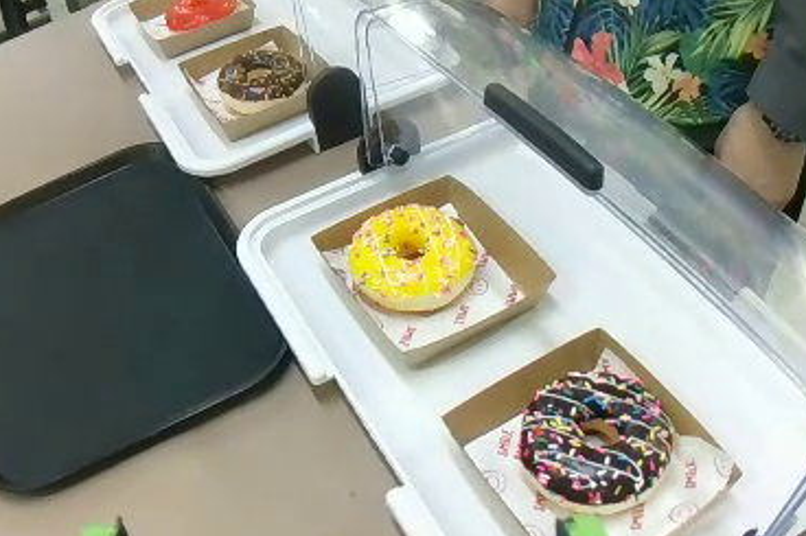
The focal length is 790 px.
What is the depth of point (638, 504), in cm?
41.5
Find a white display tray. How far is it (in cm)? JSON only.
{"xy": [614, 283], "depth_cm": 55.7}
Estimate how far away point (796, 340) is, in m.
0.30
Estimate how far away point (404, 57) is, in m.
0.61
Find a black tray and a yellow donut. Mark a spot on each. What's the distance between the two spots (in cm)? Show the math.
Black tray: at (108, 322), depth: about 62.7 cm
Yellow donut: at (410, 254), depth: about 58.2 cm
Gap across the image: about 24.4 cm
Depth gap = 62.7 - 58.2 = 4.5 cm
Total distance = sqrt(gap across the image^2 + depth gap^2) = sqrt(24.4^2 + 4.5^2) = 24.8 cm
